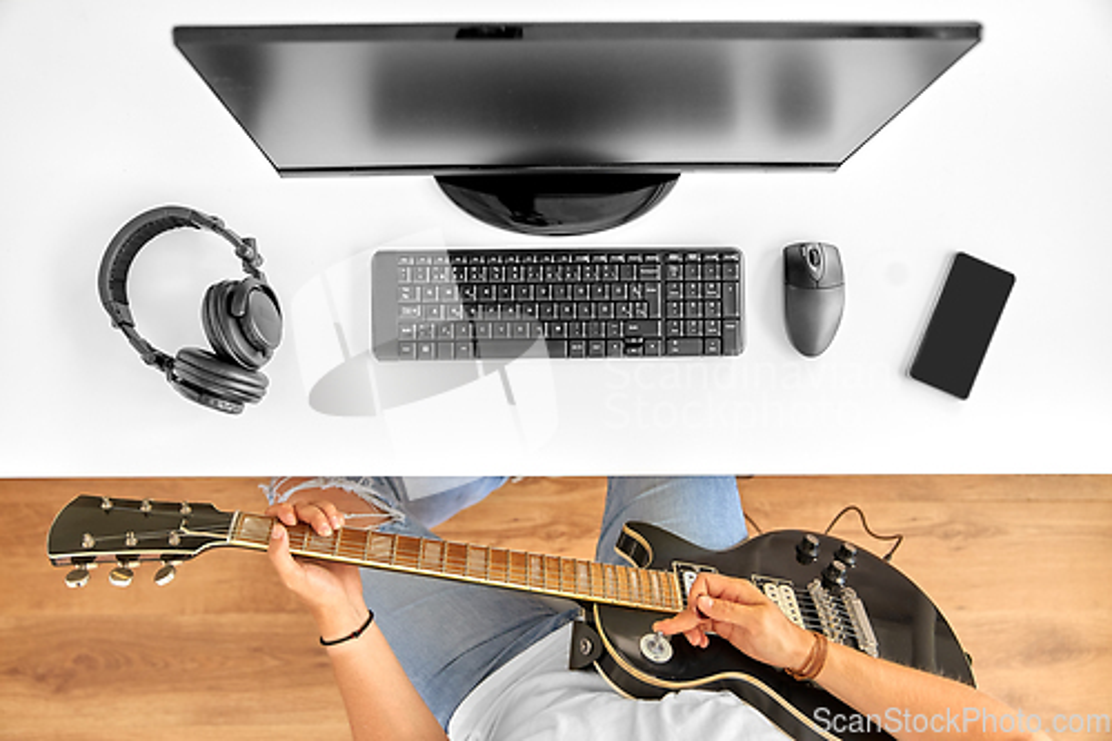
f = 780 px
Please compute the straight-line distance between the monitor stand at (557, 199) and the keyboard at (554, 305).
10.5 cm
The keyboard at (554, 305) or the headphone at (219, 314): which one is farther away from the camera?
the keyboard
If I set the headphone at (219, 314) beside the keyboard at (554, 305), which one is bigger?
the keyboard
closer one? the computer monitor at (568, 103) / the headphone headband at (132, 250)
the computer monitor
How long is the monitor stand at (557, 199)?
21.5 cm
For the headphone headband at (132, 250), is its width over 20 cm? Answer yes or no.
no
